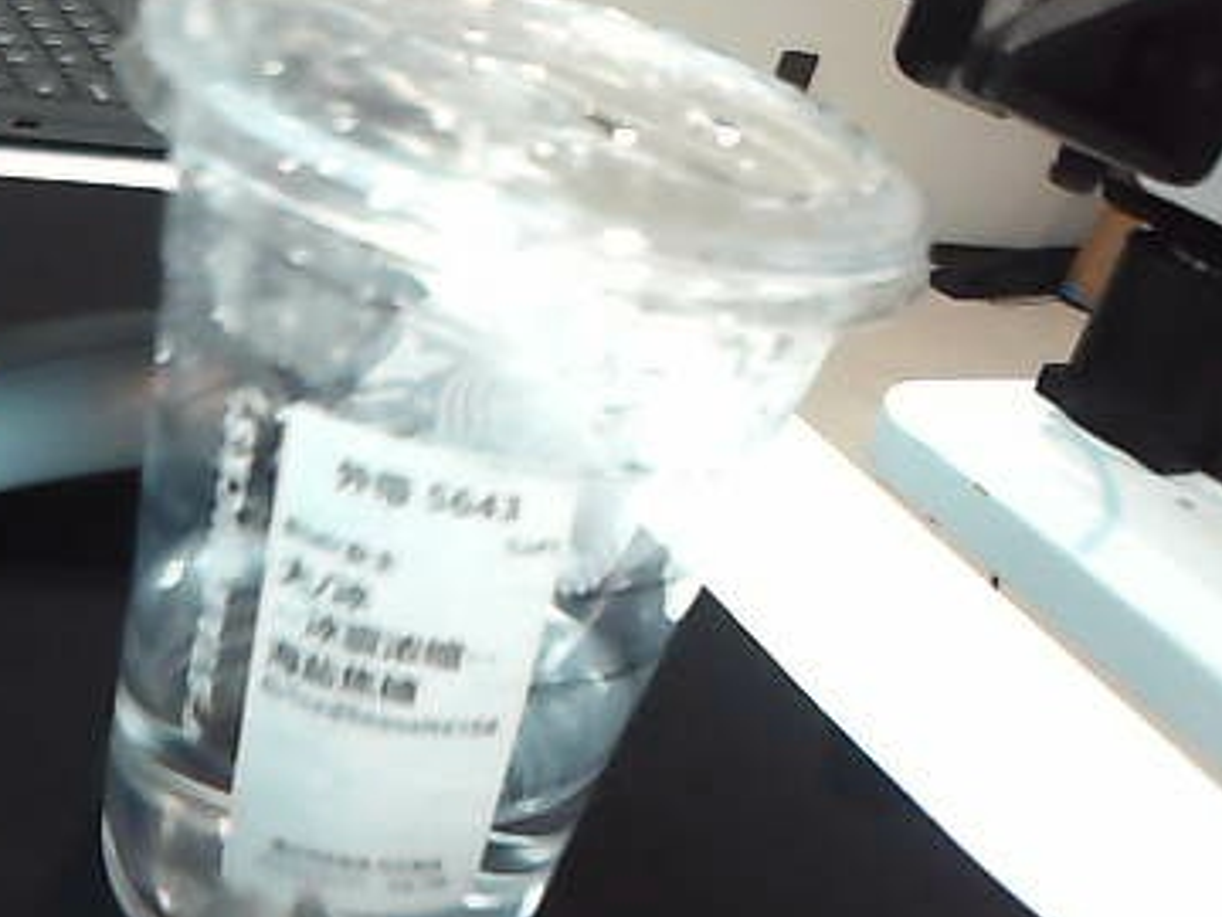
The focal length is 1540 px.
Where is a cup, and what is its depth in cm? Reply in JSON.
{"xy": [510, 256], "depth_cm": 14.8}
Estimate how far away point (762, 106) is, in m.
0.195
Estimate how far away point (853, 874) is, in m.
0.259
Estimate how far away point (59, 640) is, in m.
0.260
